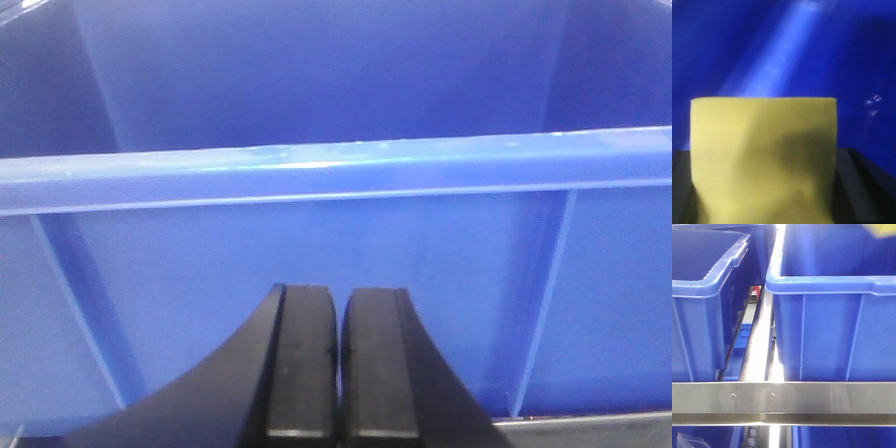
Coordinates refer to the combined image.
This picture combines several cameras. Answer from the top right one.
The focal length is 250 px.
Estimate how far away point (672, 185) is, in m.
0.08
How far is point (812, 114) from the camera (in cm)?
9.4
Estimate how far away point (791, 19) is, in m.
0.43
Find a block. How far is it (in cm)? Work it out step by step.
Position in the image: (764, 162)
Opposite edges: (690, 162), (835, 162)
Apparent size = 835 - 690 = 145 px
True size ≈ 5.2 cm
Depth = focal length · true size / apparent size = 250 · 5.2 / 145 = 9.0 cm
